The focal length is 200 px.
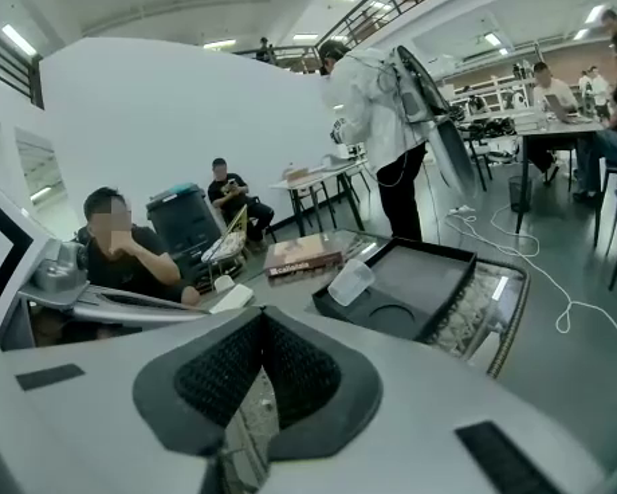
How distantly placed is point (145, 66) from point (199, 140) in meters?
1.259

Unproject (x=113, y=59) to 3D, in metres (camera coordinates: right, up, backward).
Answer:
(-2.267, 2.214, -1.052)

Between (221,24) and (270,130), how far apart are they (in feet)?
13.622

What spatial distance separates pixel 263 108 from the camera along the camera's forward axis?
242.4 cm

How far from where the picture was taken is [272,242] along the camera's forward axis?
2.478 m

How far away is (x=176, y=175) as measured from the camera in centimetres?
191.4

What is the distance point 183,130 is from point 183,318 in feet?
8.615

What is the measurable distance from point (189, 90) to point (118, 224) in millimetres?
2305

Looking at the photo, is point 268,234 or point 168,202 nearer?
point 168,202

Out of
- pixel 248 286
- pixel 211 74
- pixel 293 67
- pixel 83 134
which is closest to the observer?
pixel 248 286

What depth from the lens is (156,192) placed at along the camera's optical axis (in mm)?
1815

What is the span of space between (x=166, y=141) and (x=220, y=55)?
1.538 meters

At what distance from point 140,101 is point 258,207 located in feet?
6.446

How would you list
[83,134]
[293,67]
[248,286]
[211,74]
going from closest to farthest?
[248,286] < [83,134] < [211,74] < [293,67]

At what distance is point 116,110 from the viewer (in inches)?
51.11

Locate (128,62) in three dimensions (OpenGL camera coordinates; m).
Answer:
(-2.098, 2.197, -1.181)

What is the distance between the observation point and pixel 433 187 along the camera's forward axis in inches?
102.81

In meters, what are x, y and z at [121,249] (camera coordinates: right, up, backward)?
(-0.741, -0.041, -0.608)

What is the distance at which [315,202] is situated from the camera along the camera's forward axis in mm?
1655

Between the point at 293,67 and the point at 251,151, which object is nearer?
the point at 251,151

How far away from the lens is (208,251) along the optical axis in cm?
146.5

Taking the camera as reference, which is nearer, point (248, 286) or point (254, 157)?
point (248, 286)

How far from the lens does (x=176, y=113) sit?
5.711 feet
